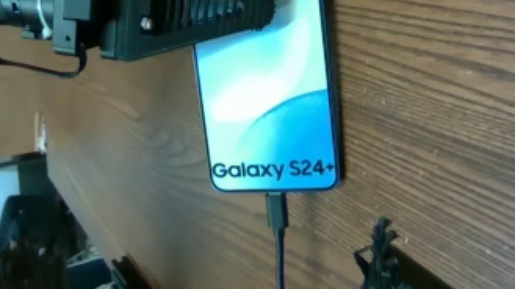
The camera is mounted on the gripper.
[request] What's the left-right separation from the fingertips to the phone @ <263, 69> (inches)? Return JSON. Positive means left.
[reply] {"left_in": -1.1}
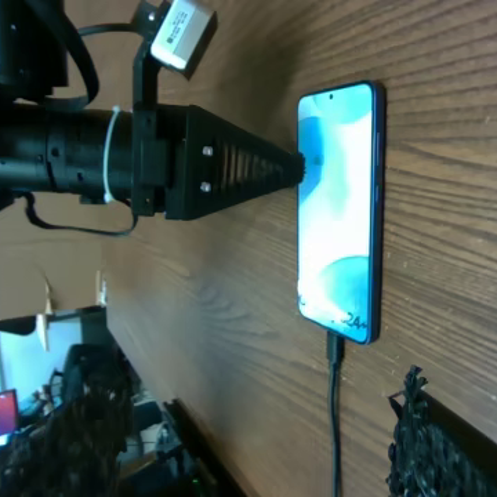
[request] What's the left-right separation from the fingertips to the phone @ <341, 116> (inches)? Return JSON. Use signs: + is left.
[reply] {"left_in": -1.8}
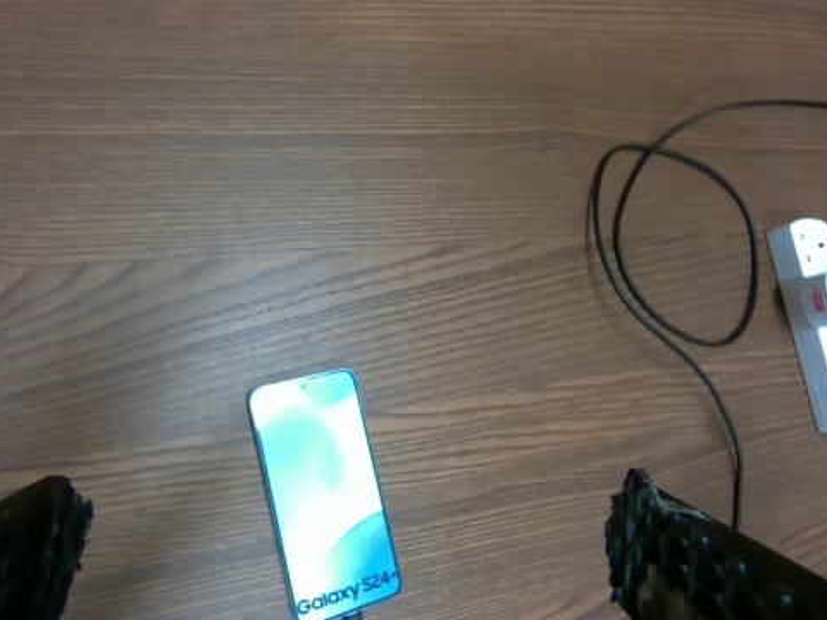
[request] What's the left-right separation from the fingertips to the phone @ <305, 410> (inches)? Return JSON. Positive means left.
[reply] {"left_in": 1.3}
